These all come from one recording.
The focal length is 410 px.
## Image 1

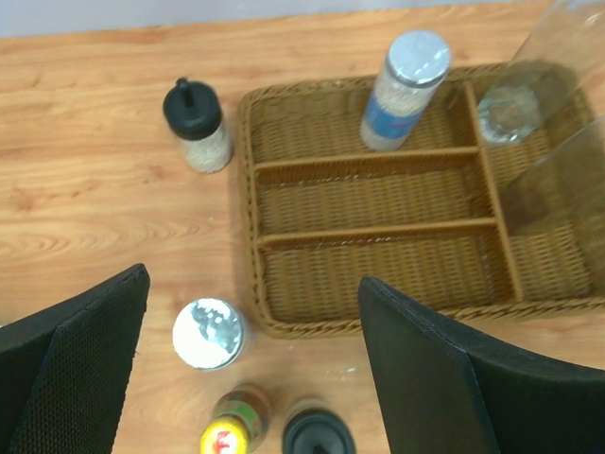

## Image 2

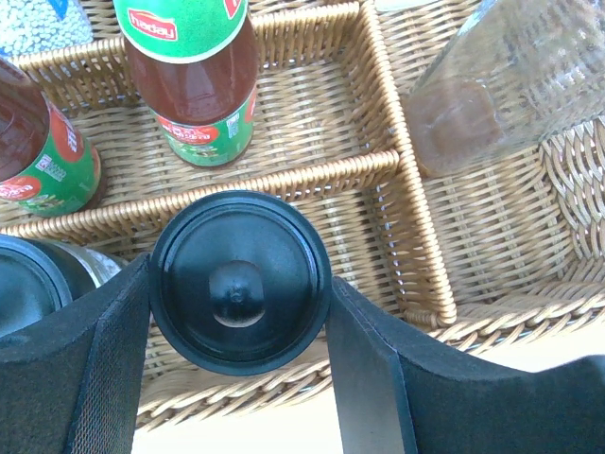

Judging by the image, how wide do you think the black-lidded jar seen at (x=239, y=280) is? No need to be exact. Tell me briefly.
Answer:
2 inches or so.
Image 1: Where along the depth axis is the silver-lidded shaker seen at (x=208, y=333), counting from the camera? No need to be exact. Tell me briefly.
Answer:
Its depth is about 13 inches.
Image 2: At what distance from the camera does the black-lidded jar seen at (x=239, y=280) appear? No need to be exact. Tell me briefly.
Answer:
4 inches from the camera.
